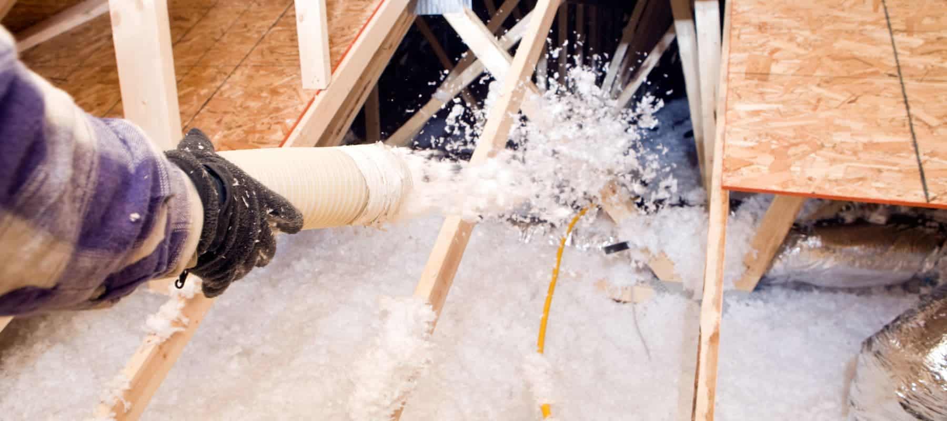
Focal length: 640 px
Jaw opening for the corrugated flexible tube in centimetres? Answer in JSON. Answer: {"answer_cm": 11.4}
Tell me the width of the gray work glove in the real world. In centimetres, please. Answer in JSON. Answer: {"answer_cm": 10.5}
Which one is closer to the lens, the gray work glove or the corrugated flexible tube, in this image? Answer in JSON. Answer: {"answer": "gray work glove"}
